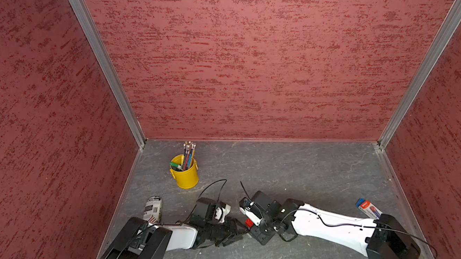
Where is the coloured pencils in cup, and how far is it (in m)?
(189, 147), 0.970 m
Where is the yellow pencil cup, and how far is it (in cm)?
(185, 178), 101.0 cm
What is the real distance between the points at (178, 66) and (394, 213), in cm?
101.8
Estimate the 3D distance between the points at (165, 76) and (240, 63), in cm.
30.4
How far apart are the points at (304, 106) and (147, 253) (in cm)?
87.3
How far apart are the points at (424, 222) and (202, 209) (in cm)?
85.5
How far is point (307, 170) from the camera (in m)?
1.131
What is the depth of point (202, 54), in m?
0.924
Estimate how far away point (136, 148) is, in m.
1.262
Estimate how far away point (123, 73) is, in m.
0.991
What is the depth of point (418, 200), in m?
1.018
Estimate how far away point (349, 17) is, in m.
0.824
